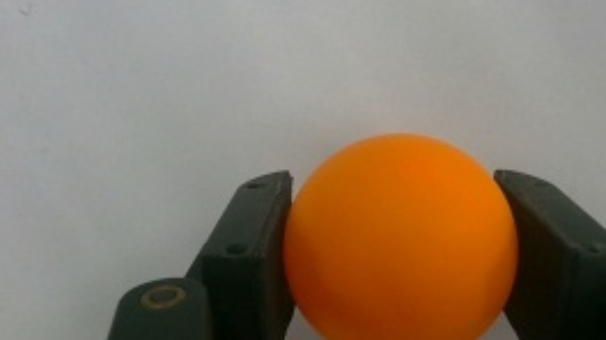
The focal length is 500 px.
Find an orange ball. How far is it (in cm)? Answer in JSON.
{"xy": [400, 237], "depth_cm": 8.0}
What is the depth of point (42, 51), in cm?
12.0
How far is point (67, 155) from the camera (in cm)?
11.9
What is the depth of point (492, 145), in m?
0.12
